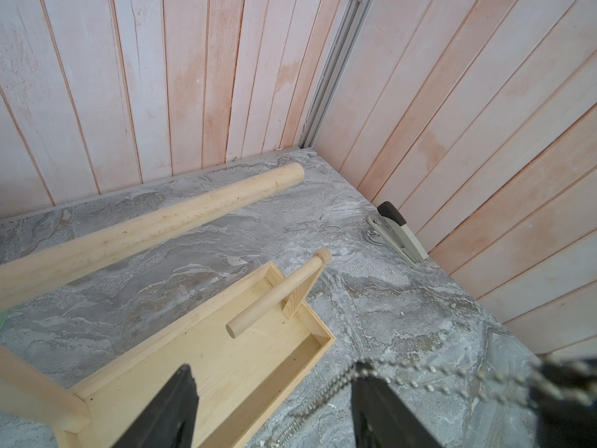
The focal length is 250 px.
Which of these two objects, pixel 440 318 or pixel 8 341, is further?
pixel 440 318

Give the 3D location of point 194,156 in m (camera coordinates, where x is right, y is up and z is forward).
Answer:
(-0.225, 0.134, 0.517)

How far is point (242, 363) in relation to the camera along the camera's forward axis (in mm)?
328

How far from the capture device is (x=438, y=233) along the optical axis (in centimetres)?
63.9

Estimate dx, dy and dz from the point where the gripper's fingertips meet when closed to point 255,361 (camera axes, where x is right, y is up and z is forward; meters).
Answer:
(-0.051, -0.125, 0.244)

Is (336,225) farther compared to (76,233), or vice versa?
(336,225)

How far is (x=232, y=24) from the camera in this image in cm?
41.2

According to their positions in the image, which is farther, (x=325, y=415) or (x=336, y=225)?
(x=336, y=225)

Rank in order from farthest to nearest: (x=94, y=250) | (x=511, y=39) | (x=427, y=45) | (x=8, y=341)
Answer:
(x=427, y=45) > (x=511, y=39) > (x=8, y=341) > (x=94, y=250)

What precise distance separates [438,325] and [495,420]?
141 millimetres

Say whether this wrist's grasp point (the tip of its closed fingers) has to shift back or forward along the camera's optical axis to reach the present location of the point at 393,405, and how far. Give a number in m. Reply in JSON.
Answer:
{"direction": "back", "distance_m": 0.022}

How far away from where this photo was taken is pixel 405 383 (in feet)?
1.319

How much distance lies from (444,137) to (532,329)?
426 millimetres

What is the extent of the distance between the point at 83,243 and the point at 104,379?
230 millimetres

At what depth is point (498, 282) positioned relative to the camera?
0.594 meters

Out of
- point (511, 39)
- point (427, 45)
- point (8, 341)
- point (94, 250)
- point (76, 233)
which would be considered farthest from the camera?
point (427, 45)

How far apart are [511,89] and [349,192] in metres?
0.339

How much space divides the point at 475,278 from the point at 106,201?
2.566 feet

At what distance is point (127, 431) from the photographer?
60mm

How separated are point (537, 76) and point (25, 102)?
29.97 inches

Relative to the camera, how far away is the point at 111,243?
0.121 metres

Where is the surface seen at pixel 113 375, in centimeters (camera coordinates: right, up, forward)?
(-21.0, -16.0, 25.9)

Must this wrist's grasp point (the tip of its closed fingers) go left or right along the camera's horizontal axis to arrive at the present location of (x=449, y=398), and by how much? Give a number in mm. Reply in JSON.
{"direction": "right", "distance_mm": 244}

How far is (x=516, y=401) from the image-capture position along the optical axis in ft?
1.497

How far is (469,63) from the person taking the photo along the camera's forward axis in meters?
0.509

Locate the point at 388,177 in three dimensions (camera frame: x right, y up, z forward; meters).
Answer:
(0.223, 0.111, 0.667)

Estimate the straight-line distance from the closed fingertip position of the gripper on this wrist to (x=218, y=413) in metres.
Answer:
0.264
